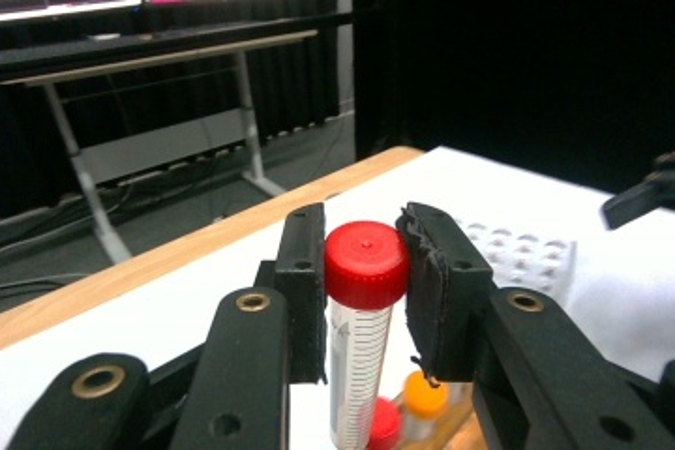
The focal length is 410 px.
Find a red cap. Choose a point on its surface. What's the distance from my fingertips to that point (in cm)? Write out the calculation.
Where the fingertips would meet: at (360, 252), depth ~ 11.4 cm
Red cap: at (364, 263), depth ~ 9.1 cm
Ahead = object depth - fingertip depth = 9.1 - 11.4 = -2.3 cm
Right of the fingertips ~ -0.1 cm
Down from the fingertips ~ 0.1 cm
Straight-line distance = sqrt(ahead**2 + right**2 + down**2) = sqrt((-2.3)**2 + (-0.1)**2 + 0.1**2) = 2.3 cm
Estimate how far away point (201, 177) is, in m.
2.26
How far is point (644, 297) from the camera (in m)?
0.41
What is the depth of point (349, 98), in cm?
296.6
